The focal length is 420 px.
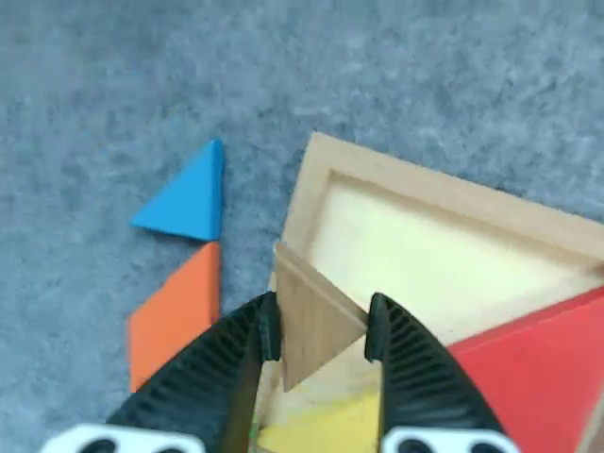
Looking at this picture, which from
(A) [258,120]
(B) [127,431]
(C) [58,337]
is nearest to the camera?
(B) [127,431]

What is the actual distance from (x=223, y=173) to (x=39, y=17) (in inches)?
3.80

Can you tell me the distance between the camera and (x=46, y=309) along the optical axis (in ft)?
0.604

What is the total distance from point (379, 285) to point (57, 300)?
0.451 ft

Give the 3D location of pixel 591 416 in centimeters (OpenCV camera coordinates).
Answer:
(8.0, 5.5, 12.2)

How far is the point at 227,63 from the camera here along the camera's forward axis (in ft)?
0.481

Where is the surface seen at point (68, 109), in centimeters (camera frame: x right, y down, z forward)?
(-9.5, -4.6, 16.6)

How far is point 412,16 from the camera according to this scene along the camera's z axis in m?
0.129

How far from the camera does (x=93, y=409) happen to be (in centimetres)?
18.5

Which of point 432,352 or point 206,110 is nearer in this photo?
point 432,352

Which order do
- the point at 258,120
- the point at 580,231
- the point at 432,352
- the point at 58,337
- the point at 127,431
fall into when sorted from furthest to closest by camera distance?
the point at 58,337 > the point at 258,120 > the point at 580,231 > the point at 432,352 > the point at 127,431

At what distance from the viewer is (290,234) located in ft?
0.463

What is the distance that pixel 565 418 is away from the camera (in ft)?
0.405

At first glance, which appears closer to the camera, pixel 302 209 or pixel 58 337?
pixel 302 209

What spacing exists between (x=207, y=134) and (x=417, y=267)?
8.7cm

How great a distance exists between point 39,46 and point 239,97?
87 millimetres

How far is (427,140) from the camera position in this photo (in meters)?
0.133

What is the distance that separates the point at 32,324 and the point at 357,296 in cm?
14.6

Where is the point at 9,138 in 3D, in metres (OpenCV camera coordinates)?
(-0.125, -0.037, 0.176)

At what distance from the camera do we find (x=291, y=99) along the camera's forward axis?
0.143 m

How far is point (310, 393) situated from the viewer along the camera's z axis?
153mm

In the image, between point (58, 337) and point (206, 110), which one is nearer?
point (206, 110)

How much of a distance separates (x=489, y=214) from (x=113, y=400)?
16.7cm
